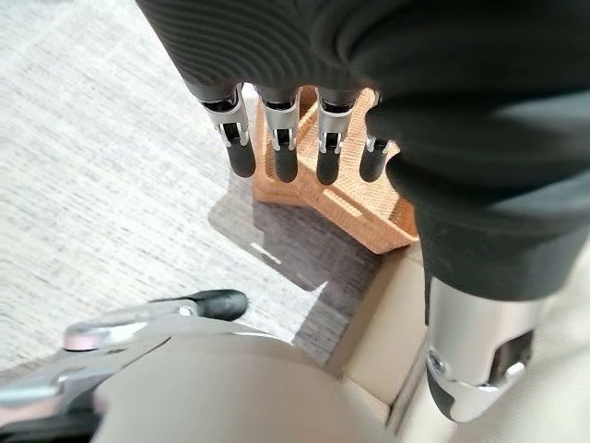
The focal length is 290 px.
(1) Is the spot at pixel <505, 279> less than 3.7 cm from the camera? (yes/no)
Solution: No.
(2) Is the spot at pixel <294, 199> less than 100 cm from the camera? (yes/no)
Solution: Yes.
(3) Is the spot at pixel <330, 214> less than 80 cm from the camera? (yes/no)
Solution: Yes.
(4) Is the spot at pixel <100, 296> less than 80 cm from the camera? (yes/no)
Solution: Yes.
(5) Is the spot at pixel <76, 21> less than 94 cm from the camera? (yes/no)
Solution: Yes.
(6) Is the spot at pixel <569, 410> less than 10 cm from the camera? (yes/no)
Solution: No.
